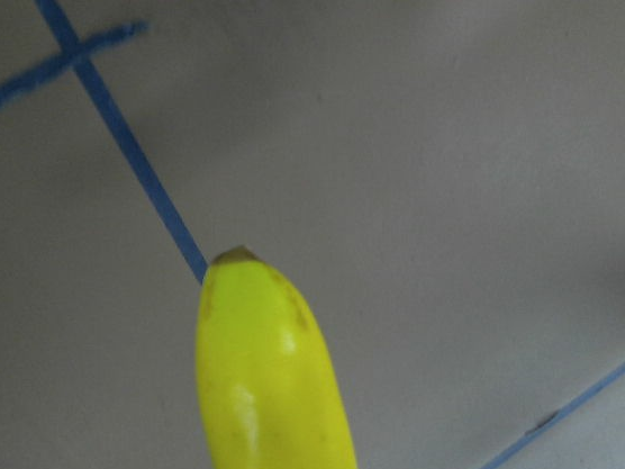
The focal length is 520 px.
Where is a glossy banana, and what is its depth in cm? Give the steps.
Location: (271, 405)
Endpoints: (202, 416), (336, 386)
Size in the image = √((336 − 202)² + (416 − 386)²) = 137 px
Actual size ≈ 4.3 cm
Distance from the camera = focal length × actual size / size in the image = 520 × 4.3 / 137 = 16.3 cm
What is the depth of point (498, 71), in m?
0.337
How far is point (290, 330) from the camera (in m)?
0.161
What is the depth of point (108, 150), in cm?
28.2
